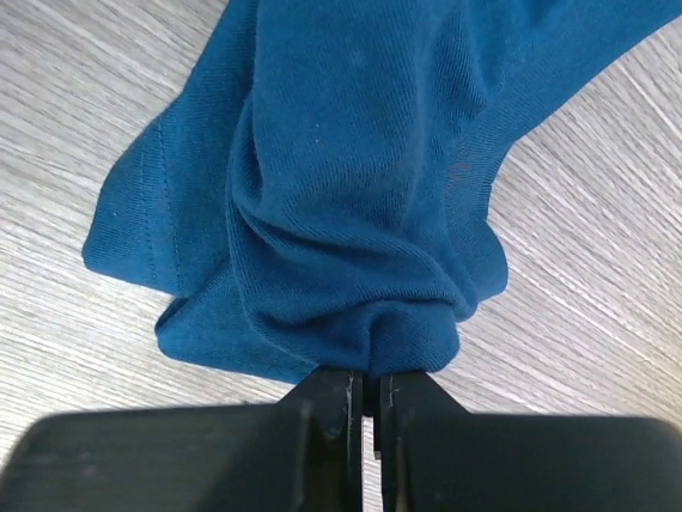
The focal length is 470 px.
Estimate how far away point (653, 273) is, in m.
0.190
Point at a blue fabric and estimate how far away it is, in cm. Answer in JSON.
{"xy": [304, 199], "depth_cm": 11.1}
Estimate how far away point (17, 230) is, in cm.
13.0
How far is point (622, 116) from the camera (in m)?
0.160
